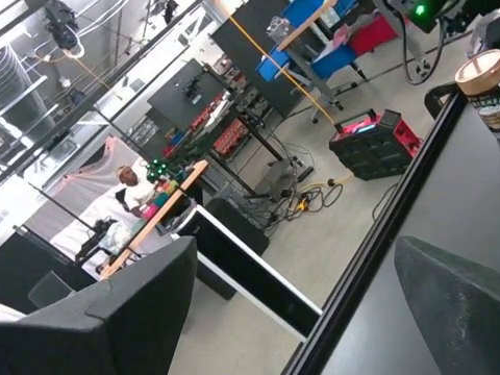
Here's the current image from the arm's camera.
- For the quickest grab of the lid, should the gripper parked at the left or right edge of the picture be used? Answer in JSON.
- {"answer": "right"}
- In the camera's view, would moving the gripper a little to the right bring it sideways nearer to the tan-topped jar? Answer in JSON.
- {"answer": "yes"}
